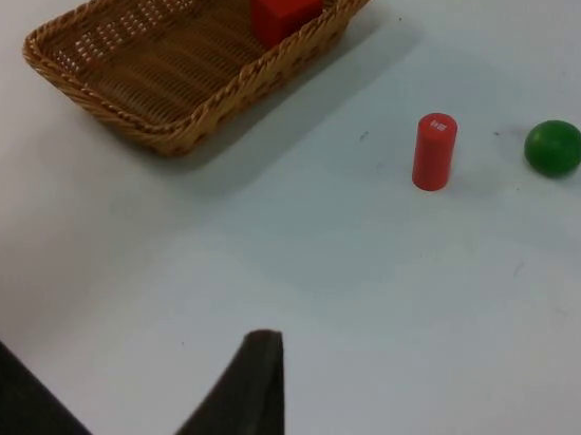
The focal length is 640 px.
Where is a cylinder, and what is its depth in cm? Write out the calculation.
Pixel: (434, 151)
Opposite edges: (415, 148), (452, 155)
Size in pixels = sqrt((452 - 415)**2 + (155 - 148)**2) = 38 px
True size ~ 2.8 cm
Depth = focal length * true size / size in pixels = 640 * 2.8 / 38 = 47.2 cm
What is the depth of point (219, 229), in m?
0.49
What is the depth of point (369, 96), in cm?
58.8
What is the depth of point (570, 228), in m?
0.48
